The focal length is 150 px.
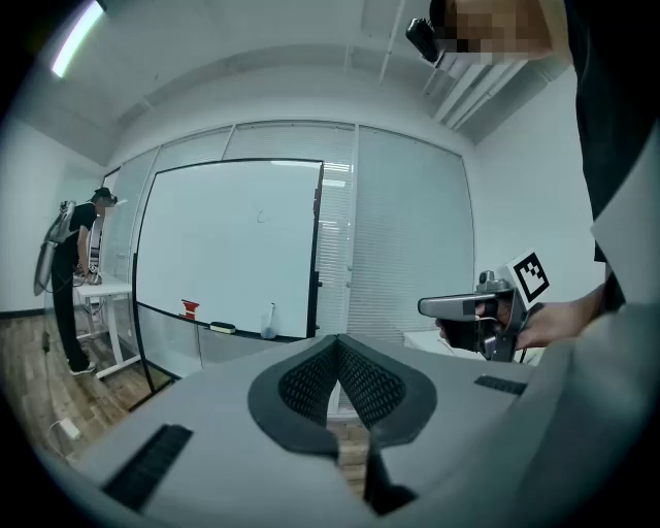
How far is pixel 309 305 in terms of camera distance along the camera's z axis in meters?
0.695

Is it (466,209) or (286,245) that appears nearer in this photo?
(286,245)

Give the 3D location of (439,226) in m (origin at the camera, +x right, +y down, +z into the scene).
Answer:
(0.862, -0.289, 1.088)

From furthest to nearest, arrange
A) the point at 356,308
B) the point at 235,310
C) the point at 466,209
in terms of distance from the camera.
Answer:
the point at 466,209 > the point at 356,308 > the point at 235,310

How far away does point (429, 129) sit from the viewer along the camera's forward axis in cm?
116.9

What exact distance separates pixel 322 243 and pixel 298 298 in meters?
0.442

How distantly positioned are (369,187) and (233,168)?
0.899 meters

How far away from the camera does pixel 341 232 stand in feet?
3.376

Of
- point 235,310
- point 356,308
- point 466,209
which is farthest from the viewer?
point 466,209

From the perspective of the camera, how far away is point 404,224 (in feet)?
3.489

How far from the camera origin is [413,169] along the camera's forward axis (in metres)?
1.107

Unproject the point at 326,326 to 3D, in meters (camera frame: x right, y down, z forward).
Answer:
(-0.037, 0.423, 0.985)

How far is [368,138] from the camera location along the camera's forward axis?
3.607 feet

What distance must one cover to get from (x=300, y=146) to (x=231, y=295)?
117.7 cm

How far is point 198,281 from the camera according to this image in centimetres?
65.5

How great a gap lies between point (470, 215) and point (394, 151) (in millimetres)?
911

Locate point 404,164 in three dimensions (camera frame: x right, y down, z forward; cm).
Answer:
(60.5, -81.7, 110.4)

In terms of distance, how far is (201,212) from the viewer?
2.218 ft

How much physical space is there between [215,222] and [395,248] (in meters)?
1.114

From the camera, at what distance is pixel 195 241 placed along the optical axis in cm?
66.5

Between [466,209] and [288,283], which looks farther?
[466,209]

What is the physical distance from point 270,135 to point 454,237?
1769mm

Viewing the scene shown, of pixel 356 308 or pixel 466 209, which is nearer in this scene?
pixel 356 308
